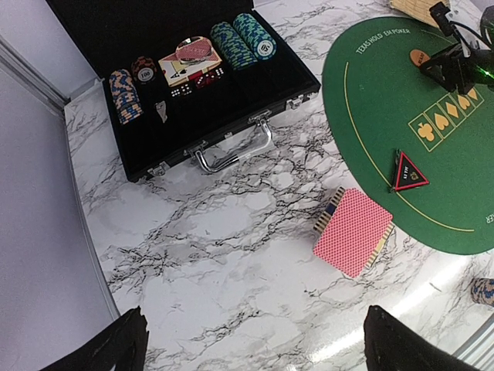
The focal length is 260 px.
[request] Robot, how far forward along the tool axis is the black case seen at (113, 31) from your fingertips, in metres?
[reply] 0.312 m
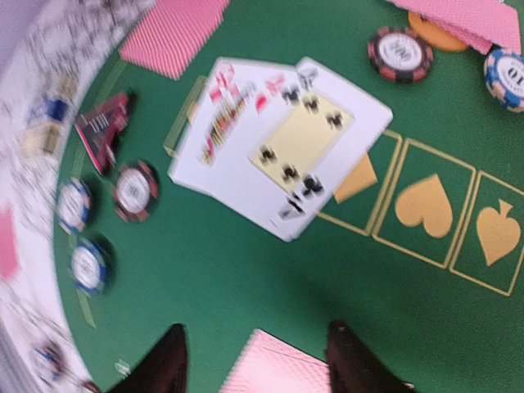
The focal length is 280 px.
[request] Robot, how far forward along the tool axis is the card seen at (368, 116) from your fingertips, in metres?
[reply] 0.084 m
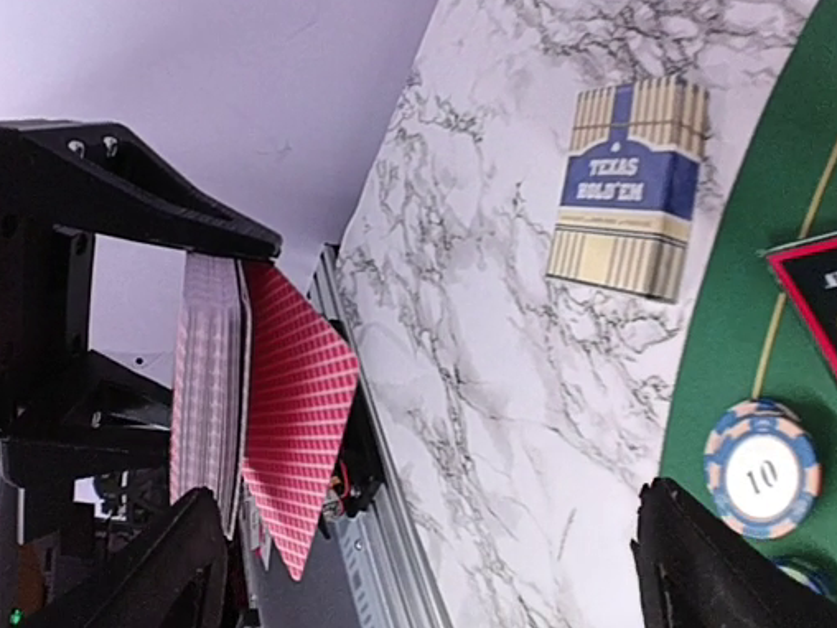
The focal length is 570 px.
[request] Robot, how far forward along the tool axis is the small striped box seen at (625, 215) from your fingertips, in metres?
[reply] 0.139 m
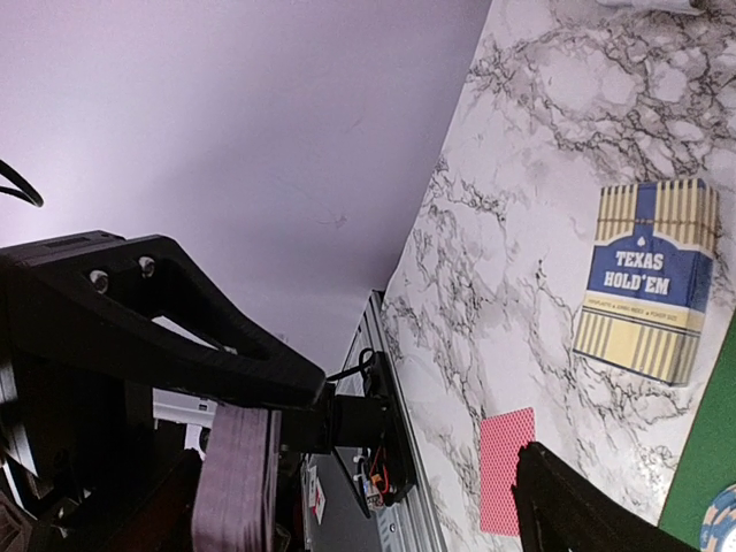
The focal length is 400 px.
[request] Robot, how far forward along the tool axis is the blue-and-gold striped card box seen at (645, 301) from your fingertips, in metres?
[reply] 0.064 m
